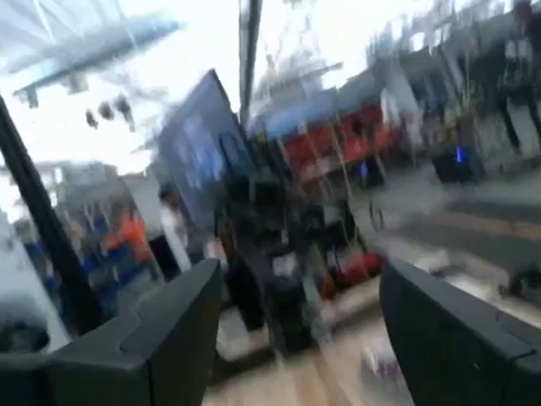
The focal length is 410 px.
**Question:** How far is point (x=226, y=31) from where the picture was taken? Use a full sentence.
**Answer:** Seen from the camera, point (x=226, y=31) lies at a depth of 4.33 metres.

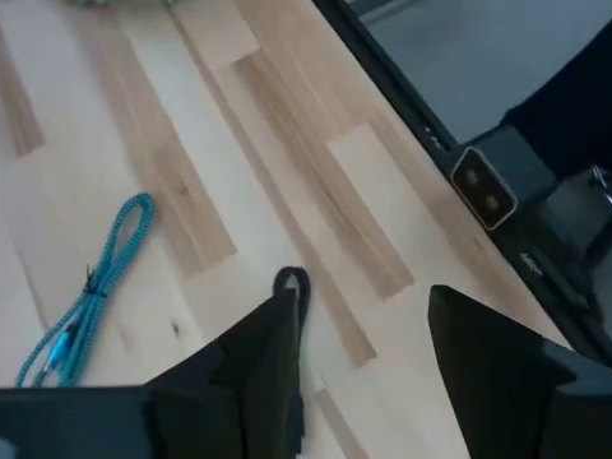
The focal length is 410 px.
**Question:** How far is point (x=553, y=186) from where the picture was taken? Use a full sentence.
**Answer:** Seen from the camera, point (x=553, y=186) lies at a depth of 0.20 metres.

